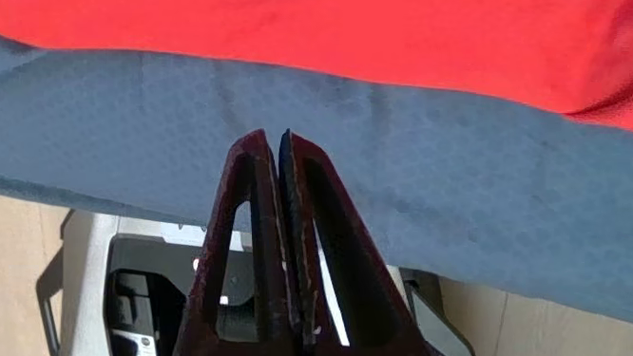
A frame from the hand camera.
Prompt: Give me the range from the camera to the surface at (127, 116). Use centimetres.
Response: 29.4 cm

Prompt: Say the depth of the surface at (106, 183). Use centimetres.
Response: 32.8 cm

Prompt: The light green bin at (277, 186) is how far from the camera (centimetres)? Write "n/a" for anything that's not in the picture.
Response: n/a

